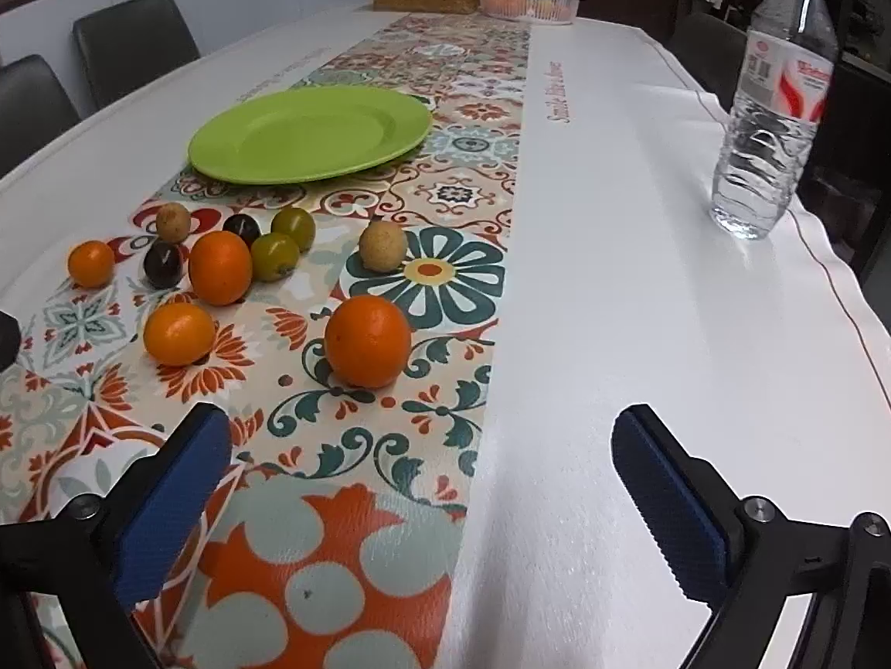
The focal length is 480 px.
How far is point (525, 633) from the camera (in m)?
0.12
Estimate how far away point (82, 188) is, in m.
0.38
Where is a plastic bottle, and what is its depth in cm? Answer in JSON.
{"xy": [790, 45], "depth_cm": 21.6}
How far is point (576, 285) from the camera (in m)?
0.27
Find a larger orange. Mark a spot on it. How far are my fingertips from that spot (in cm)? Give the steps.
Where the fingertips would meet: pixel (426, 397), depth ≈ 12.9 cm
Larger orange: pixel (365, 332), depth ≈ 19.2 cm
Ahead = object depth − fingertip depth = 19.2 − 12.9 = 6.3 cm
Right of the fingertips ≈ -2.4 cm
Down from the fingertips ≈ -1.0 cm
Total distance = √(ahead² + right² + down²) = √(6.3² + (-2.4)² + (-1.0)²) = 6.8 cm
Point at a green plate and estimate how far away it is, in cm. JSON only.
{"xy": [314, 132], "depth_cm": 42.6}
